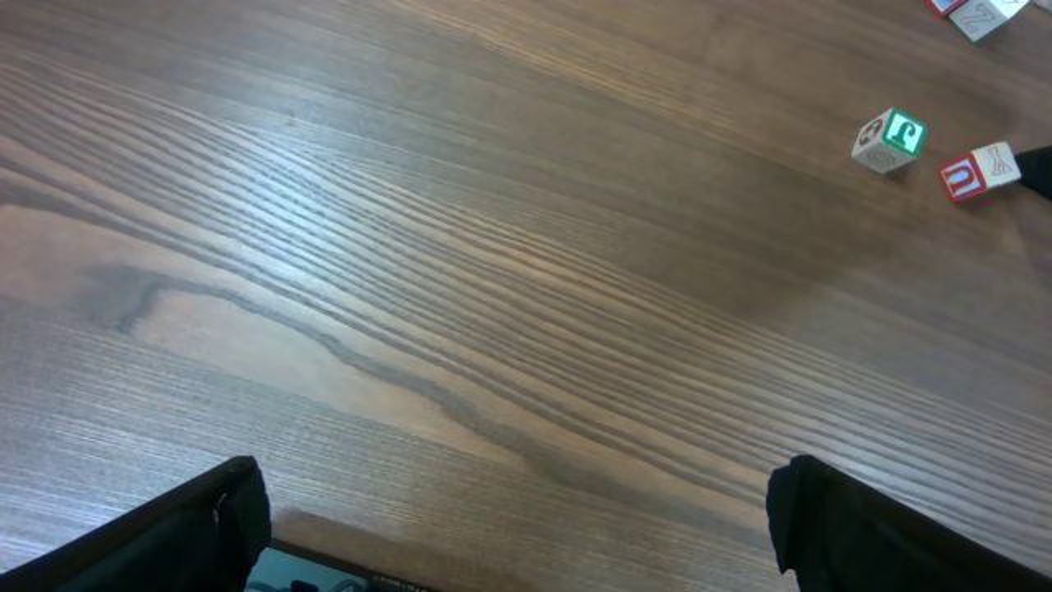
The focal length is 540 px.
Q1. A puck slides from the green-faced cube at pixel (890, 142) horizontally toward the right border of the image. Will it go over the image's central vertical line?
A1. no

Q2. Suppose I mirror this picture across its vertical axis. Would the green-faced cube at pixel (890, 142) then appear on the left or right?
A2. left

